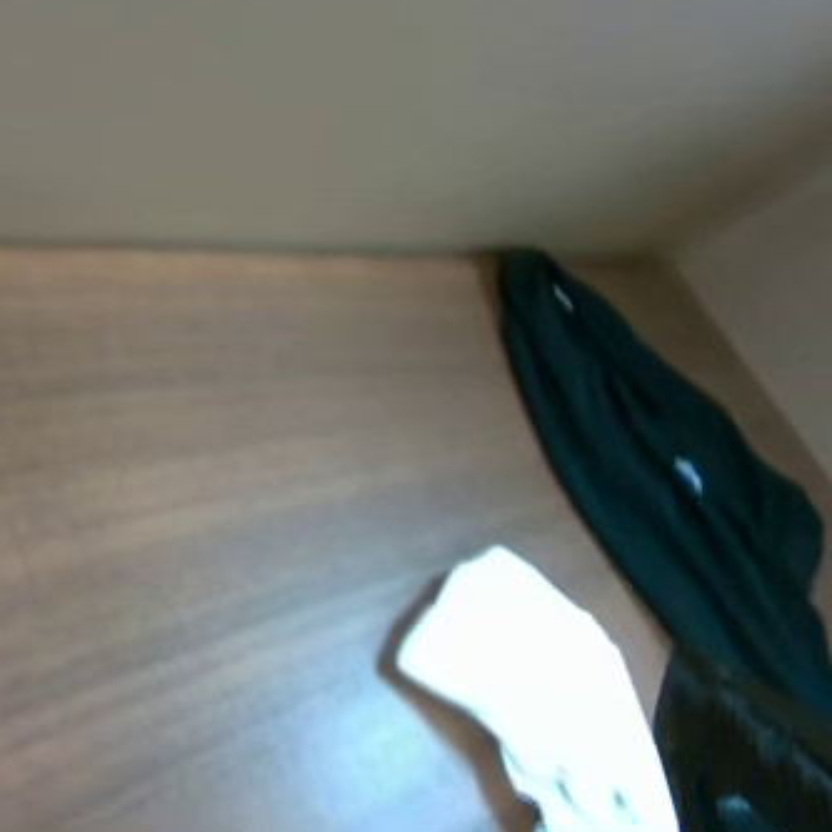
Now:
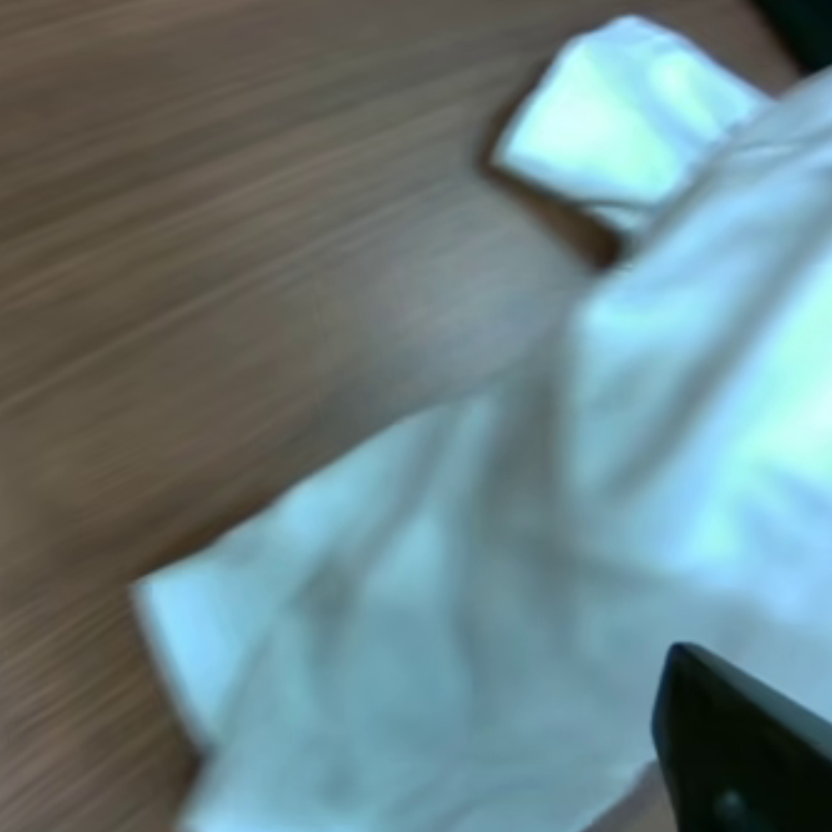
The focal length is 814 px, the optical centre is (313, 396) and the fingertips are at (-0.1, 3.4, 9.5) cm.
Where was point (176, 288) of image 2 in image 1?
[127, 775]
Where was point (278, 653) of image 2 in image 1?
out of view
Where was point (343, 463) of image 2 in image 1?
out of view
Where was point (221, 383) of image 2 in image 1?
out of view
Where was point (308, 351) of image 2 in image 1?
out of view
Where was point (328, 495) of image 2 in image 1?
out of view
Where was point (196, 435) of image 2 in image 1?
out of view
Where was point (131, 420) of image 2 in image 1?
out of view
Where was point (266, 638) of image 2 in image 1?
out of view
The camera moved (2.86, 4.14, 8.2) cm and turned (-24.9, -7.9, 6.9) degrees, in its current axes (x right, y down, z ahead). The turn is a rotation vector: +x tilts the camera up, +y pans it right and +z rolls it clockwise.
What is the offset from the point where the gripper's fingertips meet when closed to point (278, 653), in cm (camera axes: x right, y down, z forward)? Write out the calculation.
In image 1: out of view, so can't triangulate
Depth ~ 23.5 cm
Right of the camera = (x - centre x) * depth / focal length = (278 - 313) * 23.5 / 814 = -1.0 cm
Down from the camera = (y - centre y) * depth / focal length = (653 - 396) * 23.5 / 814 = 7.4 cm
Offset = (right, down, depth) - fingertips = (-1.0, 7.4, 23.5) - (-0.1, 3.4, 9.5) = (-0.9, 4.0, 14.0) cm
Between the fingers? no
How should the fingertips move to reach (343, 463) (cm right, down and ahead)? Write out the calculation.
In image 1: out of view, so can't triangulate
Depth ~ 25.7 cm
Right of the camera = (x - centre x) * depth / focal length = (343 - 313) * 25.7 / 814 = 0.9 cm
Down from the camera = (y - centre y) * depth / focal length = (463 - 396) * 25.7 / 814 = 2.1 cm
Offset = (right, down, depth) - fingertips = (0.9, 2.1, 25.7) - (-0.1, 3.4, 9.5) = (1.0, -1.3, 16.2) cm
Between the fingers? no
